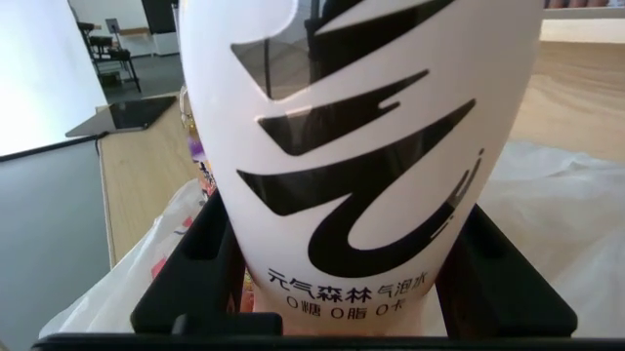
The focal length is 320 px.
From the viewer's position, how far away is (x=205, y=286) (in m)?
0.073

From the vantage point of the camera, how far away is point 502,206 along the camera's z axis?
0.980 feet

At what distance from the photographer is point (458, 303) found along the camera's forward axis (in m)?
0.084

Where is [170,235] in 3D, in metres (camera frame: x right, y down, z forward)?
(-0.088, 0.038, 0.198)

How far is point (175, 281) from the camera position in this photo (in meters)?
0.074

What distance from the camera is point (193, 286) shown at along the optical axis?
7.3 cm

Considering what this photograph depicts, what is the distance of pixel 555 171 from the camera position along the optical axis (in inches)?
9.98

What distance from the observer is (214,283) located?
7.3 cm

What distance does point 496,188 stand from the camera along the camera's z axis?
30.2 centimetres

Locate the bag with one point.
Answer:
[575,195]
